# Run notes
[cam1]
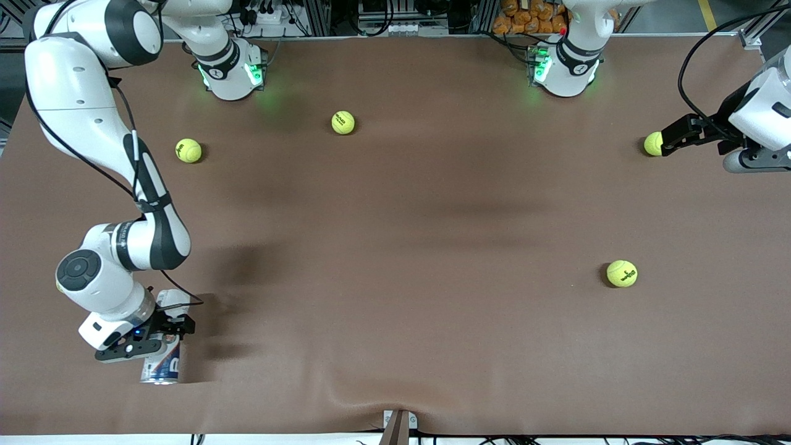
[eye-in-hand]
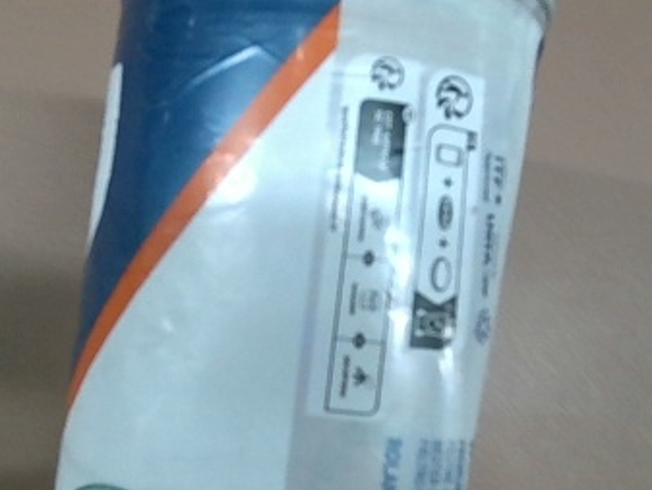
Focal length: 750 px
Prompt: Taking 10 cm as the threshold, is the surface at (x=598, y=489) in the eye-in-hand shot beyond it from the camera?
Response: Yes.

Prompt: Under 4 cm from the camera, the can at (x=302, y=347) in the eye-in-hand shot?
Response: No.

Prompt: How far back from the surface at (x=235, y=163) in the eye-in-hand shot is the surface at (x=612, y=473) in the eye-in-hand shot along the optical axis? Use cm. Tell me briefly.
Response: Roughly 13.0 cm farther from the camera.

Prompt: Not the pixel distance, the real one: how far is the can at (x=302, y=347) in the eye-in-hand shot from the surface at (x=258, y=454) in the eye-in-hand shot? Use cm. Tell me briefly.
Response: About 1.5 cm, straight-line.

